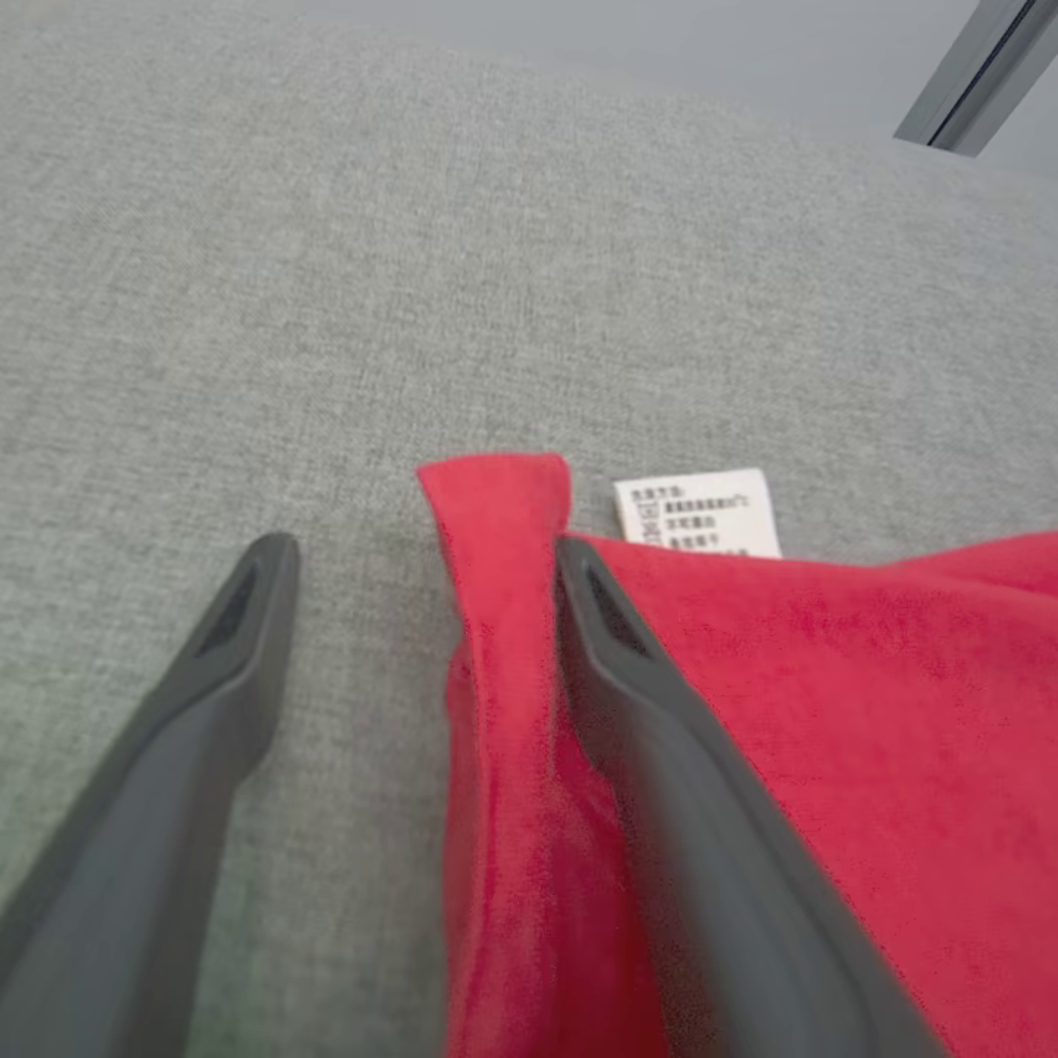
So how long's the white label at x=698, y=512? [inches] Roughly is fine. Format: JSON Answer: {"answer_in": 1}
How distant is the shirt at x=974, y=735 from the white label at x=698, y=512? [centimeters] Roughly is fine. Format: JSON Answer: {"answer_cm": 5}
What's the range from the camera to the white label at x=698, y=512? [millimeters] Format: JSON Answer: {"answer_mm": 124}
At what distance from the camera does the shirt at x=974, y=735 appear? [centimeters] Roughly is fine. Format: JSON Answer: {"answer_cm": 10}
